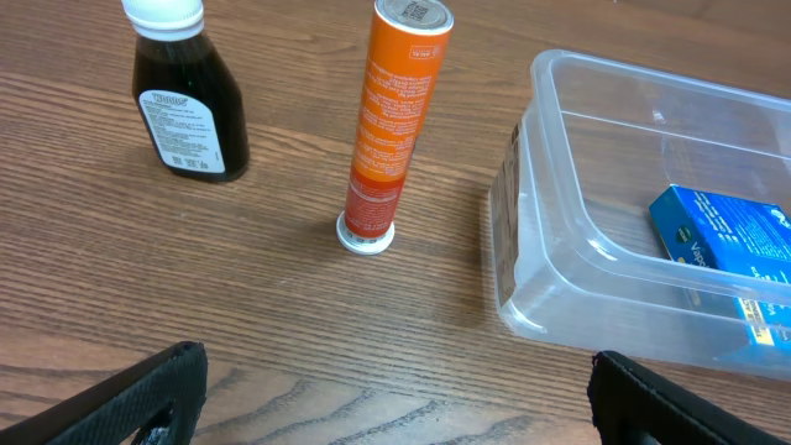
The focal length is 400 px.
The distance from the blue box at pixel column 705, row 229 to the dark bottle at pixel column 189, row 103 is 30.5 cm.
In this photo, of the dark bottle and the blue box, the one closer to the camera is the dark bottle.
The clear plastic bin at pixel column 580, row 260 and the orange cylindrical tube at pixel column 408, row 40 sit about 10.0 cm from each other.
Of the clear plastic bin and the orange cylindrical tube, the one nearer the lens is the orange cylindrical tube.
